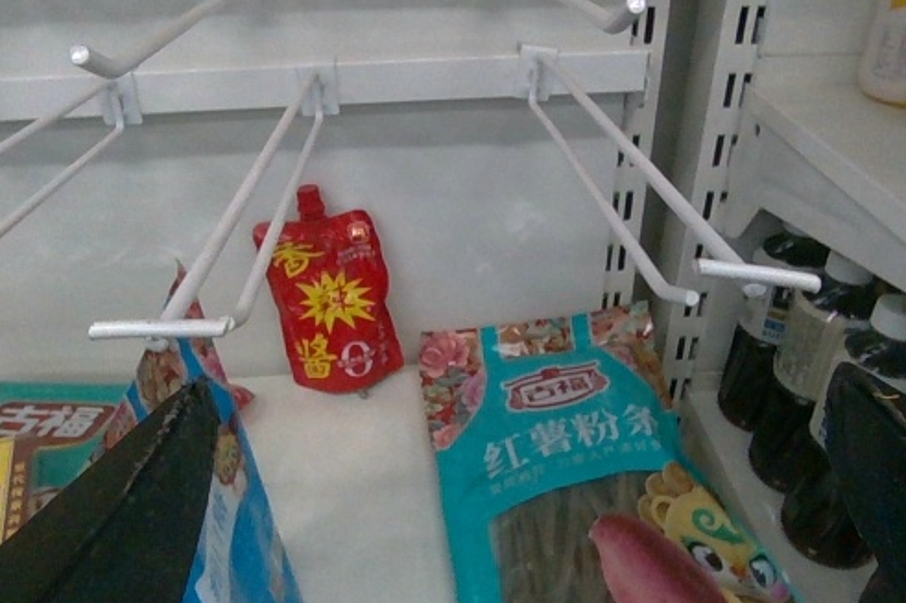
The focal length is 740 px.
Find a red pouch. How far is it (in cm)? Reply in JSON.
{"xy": [329, 273], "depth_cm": 58.4}
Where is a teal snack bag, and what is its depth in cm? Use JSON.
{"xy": [600, 559], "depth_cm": 42.2}
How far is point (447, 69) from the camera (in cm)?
49.0
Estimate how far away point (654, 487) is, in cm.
46.1
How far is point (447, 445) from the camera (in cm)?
54.4
